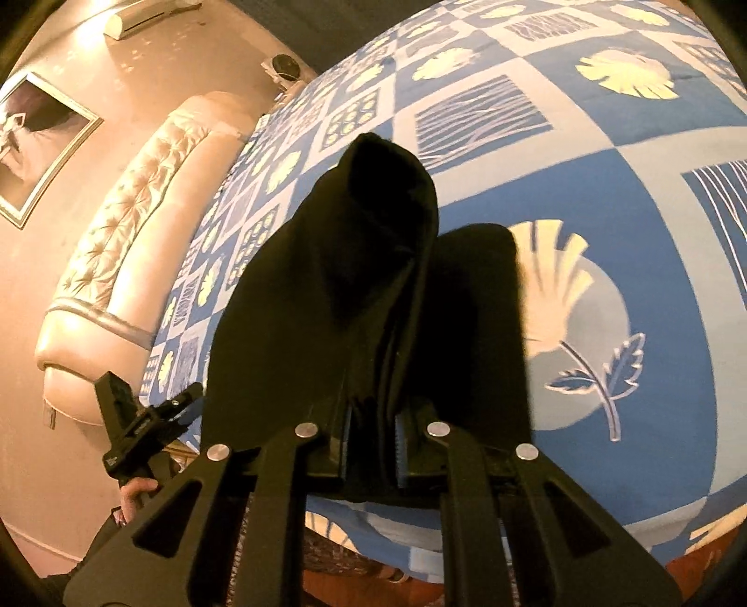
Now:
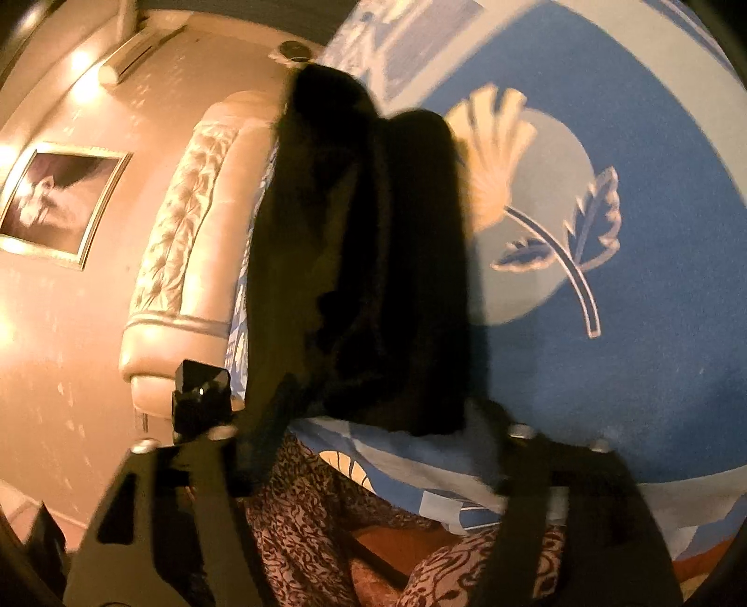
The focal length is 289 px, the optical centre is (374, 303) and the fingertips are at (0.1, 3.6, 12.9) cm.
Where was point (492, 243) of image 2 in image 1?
[547, 367]
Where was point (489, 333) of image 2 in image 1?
[541, 435]
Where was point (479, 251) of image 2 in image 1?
[536, 371]
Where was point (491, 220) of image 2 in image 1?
[548, 348]
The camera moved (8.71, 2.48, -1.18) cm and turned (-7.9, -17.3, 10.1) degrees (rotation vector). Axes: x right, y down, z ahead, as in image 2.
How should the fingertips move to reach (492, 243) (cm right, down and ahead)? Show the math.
Match in image 1: (547, 367)
Lens distortion: too large to triangulate
Depth ≈ 12.0 cm
Right of the camera ≈ 5.3 cm
Down from the camera ≈ -2.7 cm
Offset = (right, down, depth) − fingertips = (5.3, -2.7, 12.0) − (0.1, 3.6, 12.9) = (5.2, -6.3, -0.9) cm
Between the fingers? no
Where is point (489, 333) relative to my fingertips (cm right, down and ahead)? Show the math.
Match in image 1: (541, 435)
Lens distortion: too large to triangulate
Depth ≈ 11.3 cm
Right of the camera ≈ 4.8 cm
Down from the camera ≈ 1.2 cm
Offset = (right, down, depth) − fingertips = (4.8, 1.2, 11.3) − (0.1, 3.6, 12.9) = (4.7, -2.4, -1.6) cm
Between the fingers? no
